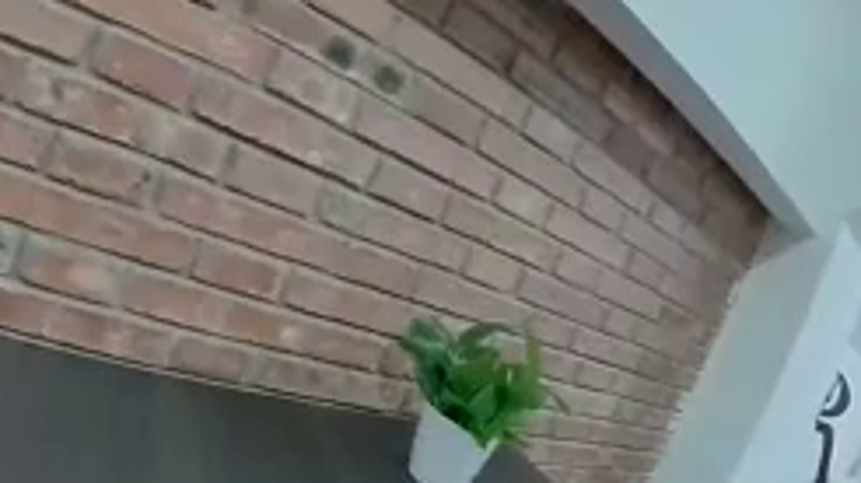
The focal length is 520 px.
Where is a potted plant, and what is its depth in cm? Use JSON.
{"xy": [481, 393], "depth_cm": 62.8}
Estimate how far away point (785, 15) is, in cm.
80.9
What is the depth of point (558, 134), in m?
0.81
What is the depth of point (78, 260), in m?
0.51
